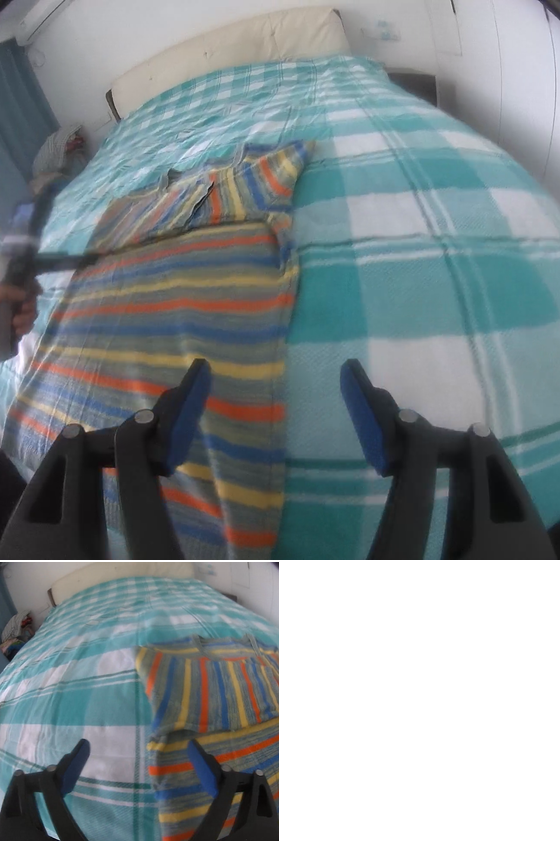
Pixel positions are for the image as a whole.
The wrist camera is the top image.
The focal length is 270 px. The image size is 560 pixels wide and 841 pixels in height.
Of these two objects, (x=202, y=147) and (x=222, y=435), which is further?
(x=202, y=147)

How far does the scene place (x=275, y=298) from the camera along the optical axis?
19.4 centimetres

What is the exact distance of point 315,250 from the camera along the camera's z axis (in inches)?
8.76

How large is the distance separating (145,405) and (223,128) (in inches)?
26.26

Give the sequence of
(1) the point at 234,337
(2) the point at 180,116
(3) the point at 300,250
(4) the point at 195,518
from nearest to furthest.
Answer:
(4) the point at 195,518, (1) the point at 234,337, (3) the point at 300,250, (2) the point at 180,116

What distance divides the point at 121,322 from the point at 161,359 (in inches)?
3.13

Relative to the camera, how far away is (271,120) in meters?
0.511

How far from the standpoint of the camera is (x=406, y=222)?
0.718 feet

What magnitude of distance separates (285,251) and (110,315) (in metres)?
0.193

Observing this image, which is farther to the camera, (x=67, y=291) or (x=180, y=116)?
(x=180, y=116)

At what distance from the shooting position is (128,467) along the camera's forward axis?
0.155ft

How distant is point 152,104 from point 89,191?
3.287 feet

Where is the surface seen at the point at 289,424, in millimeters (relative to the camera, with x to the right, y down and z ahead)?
(5, 83, 137)

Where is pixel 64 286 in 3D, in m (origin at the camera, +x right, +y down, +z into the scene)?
(-0.359, 0.004, 0.336)

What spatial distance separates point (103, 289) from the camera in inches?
10.85

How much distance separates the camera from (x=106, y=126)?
1.566m

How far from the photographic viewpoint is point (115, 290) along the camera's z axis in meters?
0.265

